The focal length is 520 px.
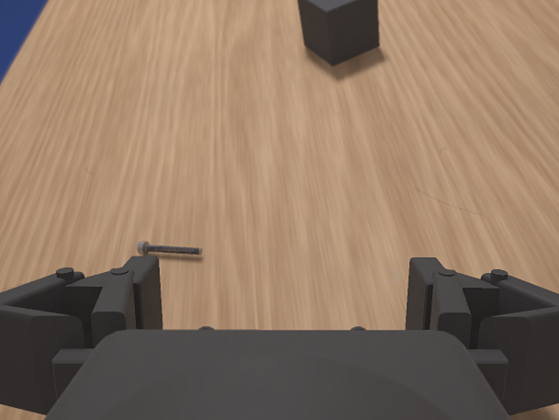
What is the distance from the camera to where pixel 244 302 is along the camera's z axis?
19.1 centimetres

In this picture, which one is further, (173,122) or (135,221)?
(173,122)

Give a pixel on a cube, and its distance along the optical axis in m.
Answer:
(339, 21), 0.278 m

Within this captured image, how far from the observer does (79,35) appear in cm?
38.3

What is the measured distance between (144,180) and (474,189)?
0.496 feet

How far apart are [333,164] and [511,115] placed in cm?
8.7

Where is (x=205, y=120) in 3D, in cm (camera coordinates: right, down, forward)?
(-4.0, -4.8, 27.8)

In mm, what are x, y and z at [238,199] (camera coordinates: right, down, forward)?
(-18, -4, 231)

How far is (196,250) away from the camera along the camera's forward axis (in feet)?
0.68

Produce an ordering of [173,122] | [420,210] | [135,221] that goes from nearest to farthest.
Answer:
[420,210] < [135,221] < [173,122]

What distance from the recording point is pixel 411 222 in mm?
203

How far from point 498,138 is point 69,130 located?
22.6 cm

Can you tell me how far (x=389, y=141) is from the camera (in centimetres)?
24.1

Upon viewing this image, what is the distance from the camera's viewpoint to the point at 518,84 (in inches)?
10.00

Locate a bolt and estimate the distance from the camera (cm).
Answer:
(148,247), 21.4 cm

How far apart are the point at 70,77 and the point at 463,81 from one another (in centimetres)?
24.3

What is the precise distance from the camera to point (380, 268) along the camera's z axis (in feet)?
0.63

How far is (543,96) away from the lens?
243 millimetres

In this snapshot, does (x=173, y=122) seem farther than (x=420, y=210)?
Yes
